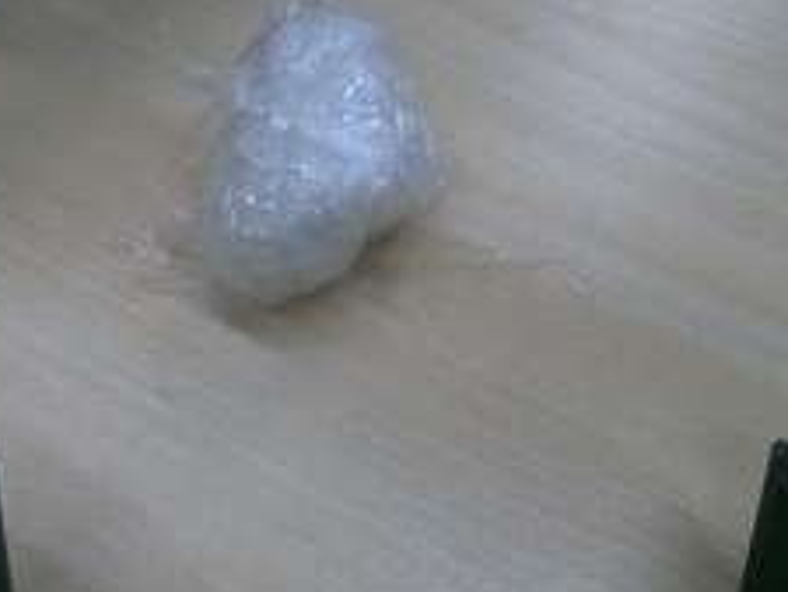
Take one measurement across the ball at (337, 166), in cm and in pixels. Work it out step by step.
Real span ≈ 3.2 cm
Endpoints: (221, 130), (425, 194)
Span in pixels = sqrt((425 - 221)^2 + (194 - 130)^2) = 214 px
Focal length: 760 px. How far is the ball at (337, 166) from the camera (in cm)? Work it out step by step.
Depth = focal length * real span / span in pixels = 760 * 3.2 / 214 = 11.4 cm
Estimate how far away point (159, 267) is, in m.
0.125
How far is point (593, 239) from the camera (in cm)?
12.8
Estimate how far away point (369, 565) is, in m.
0.103
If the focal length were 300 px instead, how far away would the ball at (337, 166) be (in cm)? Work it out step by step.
Depth = focal length * real span / span in pixels = 300 * 3.2 / 214 = 4.5 cm
